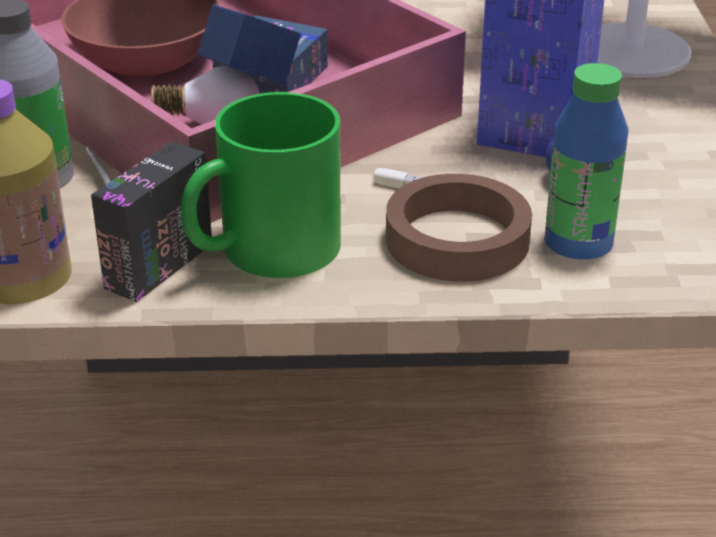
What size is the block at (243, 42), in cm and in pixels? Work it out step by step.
Physical span ~ 7.0 cm
Edges: (205, 30), (293, 58)
Apparent span = sqrt((293 - 205)**2 + (58 - 30)**2) = 92 px
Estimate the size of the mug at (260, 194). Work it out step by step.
Physical span ~ 12.3 cm
Edges: (260, 94), (260, 276)
Apparent span = 276 - 94 = 182 px
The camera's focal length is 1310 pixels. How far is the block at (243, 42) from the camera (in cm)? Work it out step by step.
Depth = focal length * physical span / apparent span = 1310 * 7.0 / 92 = 99.7 cm
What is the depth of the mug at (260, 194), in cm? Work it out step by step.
Depth = focal length * physical span / apparent span = 1310 * 12.3 / 182 = 88.5 cm
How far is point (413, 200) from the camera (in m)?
0.923
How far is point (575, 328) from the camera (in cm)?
84.9
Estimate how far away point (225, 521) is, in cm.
173.5
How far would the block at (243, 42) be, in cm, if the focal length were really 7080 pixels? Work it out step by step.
Depth = focal length * physical span / apparent span = 7080 * 7.0 / 92 = 538.7 cm
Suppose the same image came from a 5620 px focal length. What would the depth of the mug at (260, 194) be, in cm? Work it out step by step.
Depth = focal length * physical span / apparent span = 5620 * 12.3 / 182 = 379.8 cm
